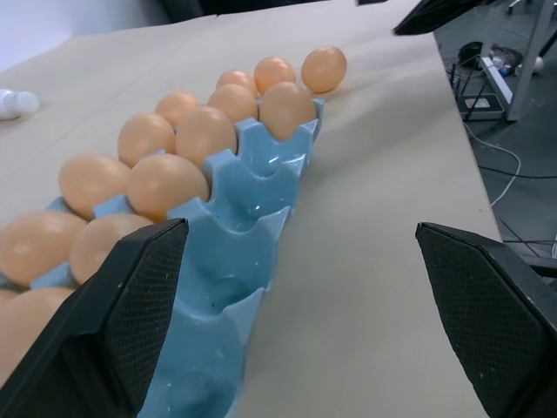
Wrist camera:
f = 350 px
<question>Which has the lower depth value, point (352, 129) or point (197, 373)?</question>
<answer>point (197, 373)</answer>
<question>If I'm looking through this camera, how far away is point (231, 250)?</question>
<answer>approx. 0.173 m</answer>
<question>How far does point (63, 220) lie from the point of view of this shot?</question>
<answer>approx. 0.170 m</answer>
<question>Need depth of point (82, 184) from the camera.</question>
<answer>approx. 0.193 m</answer>
